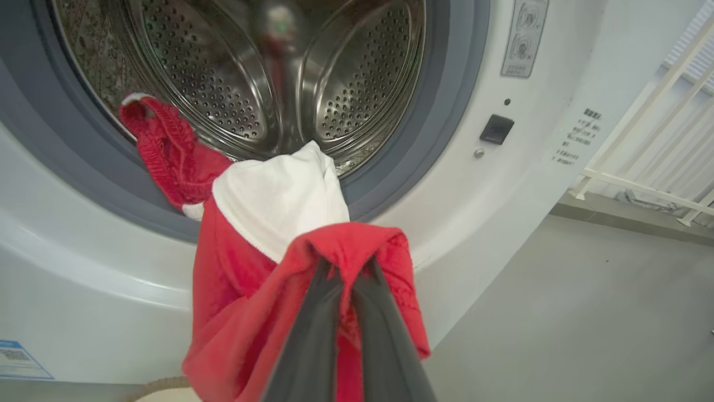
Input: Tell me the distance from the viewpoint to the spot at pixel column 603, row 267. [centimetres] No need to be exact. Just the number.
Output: 111
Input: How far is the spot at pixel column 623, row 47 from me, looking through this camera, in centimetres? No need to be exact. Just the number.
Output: 18
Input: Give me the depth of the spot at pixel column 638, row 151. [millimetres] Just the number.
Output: 1424
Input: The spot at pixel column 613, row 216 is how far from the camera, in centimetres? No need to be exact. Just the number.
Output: 148
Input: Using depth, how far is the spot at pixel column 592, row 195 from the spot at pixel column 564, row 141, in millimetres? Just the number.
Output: 1887
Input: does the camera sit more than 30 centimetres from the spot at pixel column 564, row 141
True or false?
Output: false
